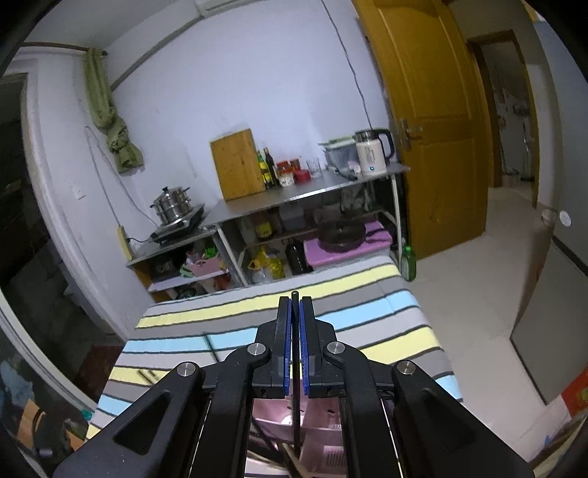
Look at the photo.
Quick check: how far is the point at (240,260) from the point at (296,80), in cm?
About 126.5 cm apart.

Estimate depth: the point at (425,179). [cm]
I'd say 119.2 cm.

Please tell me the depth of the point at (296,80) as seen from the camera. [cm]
Around 122.1 cm.

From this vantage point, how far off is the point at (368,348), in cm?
Somewhere near 34.2 cm.

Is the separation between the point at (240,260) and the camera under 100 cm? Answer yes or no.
No

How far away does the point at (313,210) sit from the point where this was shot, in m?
I'd estimate 1.546 m.

